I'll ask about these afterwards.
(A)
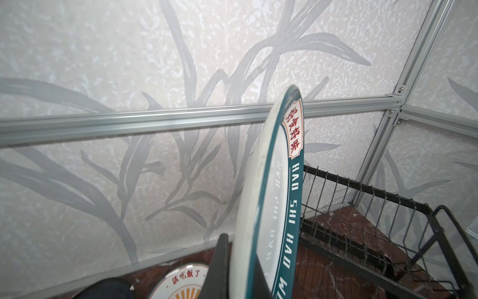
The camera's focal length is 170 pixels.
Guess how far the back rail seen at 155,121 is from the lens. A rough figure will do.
~12 inches
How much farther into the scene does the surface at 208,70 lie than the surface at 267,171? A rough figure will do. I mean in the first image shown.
~10 inches
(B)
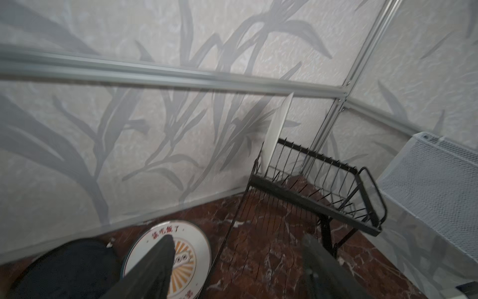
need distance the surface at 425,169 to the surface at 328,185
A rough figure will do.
~13 inches
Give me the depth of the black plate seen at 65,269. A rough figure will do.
~14 inches
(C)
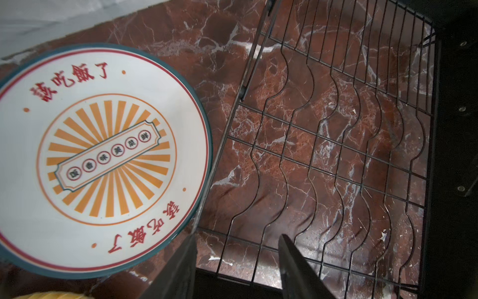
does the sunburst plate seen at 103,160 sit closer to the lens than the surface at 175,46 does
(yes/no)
yes
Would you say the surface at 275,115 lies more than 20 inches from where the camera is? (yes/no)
no
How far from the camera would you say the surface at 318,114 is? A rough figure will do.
~9 inches
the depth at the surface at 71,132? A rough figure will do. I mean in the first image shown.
~11 inches
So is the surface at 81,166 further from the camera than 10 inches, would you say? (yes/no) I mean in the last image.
no
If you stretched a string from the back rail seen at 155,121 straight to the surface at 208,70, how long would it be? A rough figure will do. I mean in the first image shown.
~5 inches
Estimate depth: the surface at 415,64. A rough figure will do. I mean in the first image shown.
~18 inches
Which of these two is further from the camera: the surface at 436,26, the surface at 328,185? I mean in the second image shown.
the surface at 328,185
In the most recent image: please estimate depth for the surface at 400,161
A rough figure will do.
~10 inches
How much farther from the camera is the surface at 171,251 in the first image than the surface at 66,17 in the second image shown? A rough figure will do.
10 inches
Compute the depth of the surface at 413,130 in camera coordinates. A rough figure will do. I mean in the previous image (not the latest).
~20 inches
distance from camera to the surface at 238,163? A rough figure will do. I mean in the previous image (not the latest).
~24 inches
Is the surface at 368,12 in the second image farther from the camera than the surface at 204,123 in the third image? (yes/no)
yes
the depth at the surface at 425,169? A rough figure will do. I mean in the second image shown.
~19 inches
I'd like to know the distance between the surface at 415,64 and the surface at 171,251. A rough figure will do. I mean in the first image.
~34 inches
